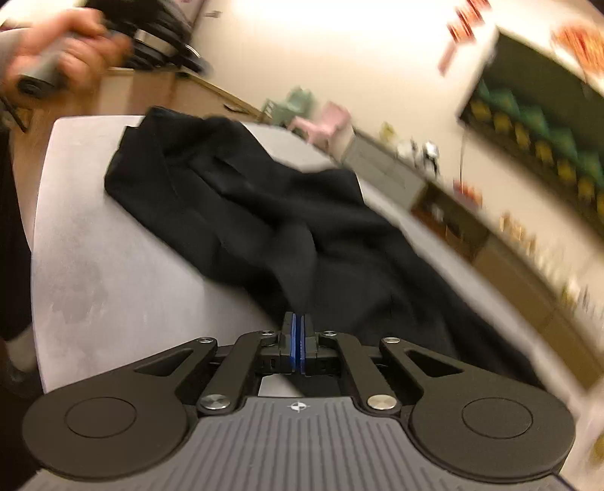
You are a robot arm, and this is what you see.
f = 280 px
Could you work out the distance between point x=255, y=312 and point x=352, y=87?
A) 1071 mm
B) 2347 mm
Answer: B
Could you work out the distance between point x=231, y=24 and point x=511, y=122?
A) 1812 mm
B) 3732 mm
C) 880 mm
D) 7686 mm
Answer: B
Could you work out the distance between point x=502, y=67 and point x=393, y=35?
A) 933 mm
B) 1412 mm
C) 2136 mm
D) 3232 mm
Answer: A
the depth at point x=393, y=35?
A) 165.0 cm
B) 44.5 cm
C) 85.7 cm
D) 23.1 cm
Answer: A
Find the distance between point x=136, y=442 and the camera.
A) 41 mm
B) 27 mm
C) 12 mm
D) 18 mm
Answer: A
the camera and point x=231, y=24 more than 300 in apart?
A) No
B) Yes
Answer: A
